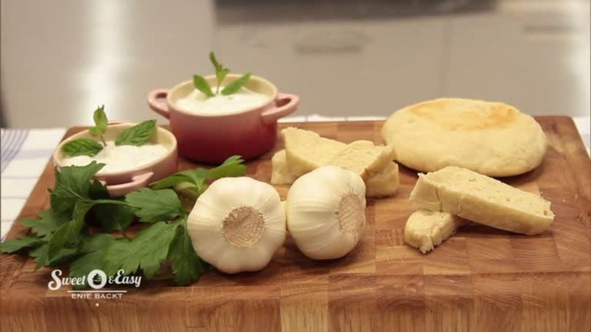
Along the camera's viewing axis, the round pita bread located at <466, 137> is 95.2 cm out.
In reality, between the round pita bread located at <466, 137> and the white yogurt dip located at <120, 157>, the bigger object is the round pita bread.
Tip to tip, the bread slice located at <482, 200> measures about 10.4 cm.
